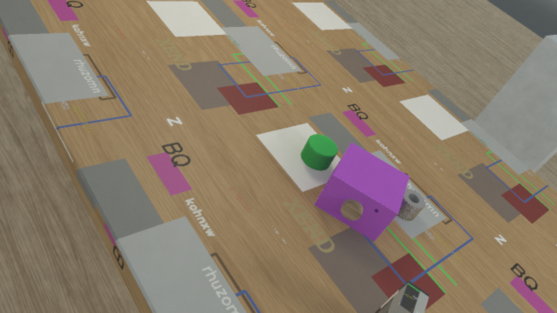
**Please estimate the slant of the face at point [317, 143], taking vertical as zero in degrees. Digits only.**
90

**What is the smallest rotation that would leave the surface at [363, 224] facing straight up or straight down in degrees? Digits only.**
90

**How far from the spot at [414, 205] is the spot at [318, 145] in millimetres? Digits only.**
127

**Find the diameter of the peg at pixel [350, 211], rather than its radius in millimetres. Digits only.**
21

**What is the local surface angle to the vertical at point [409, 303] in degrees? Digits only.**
89

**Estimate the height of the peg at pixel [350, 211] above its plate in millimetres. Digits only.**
7

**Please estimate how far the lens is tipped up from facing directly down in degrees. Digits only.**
50

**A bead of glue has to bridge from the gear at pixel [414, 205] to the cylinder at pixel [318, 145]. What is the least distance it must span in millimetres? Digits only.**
86

